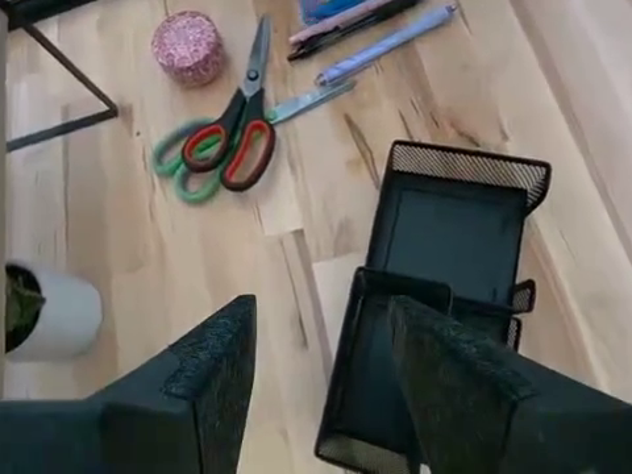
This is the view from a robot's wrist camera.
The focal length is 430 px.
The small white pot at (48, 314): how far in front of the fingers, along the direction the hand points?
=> Projected onto the approach axis, the distance from the fingertips to the small white pot at (48, 314) comes to 17.5 cm.
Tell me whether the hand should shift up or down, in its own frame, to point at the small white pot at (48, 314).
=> In gripper coordinates, pointing straight at the small white pot at (48, 314) requires the gripper to move down.
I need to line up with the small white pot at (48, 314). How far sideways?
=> Taken left-right from the claw, the small white pot at (48, 314) is located 18.5 cm left.
